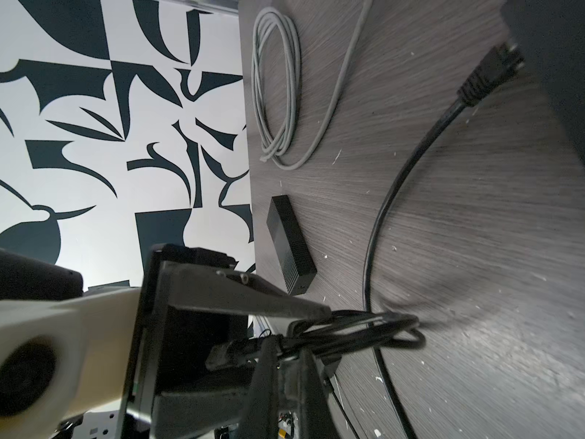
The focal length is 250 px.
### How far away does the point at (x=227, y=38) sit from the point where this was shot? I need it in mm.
about 655 millimeters

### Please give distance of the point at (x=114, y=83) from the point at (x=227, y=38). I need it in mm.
about 293 millimeters

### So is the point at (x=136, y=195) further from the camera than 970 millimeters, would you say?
no

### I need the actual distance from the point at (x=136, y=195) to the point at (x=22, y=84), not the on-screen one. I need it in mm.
about 287 millimeters

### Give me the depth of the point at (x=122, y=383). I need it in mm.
about 126 millimeters

